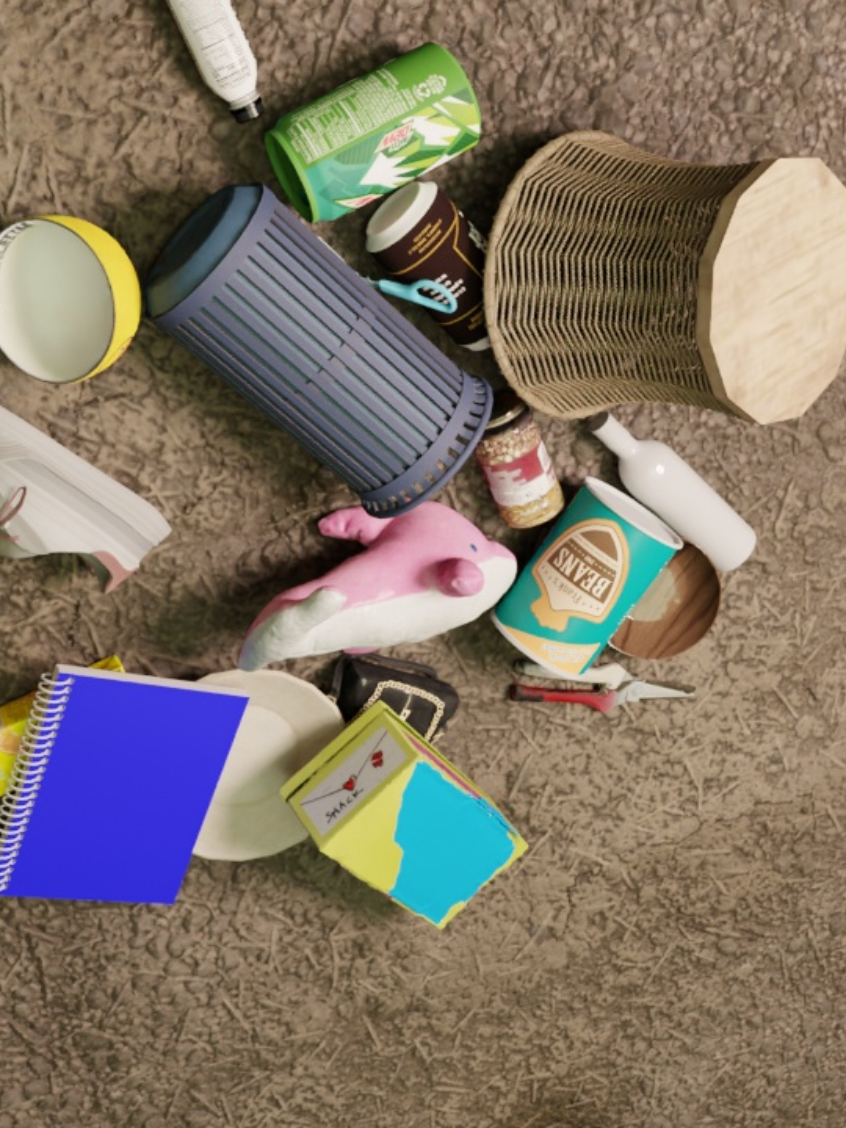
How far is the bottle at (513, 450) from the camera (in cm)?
120.9
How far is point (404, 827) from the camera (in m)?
1.212
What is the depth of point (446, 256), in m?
1.088
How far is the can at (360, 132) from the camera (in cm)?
106.4
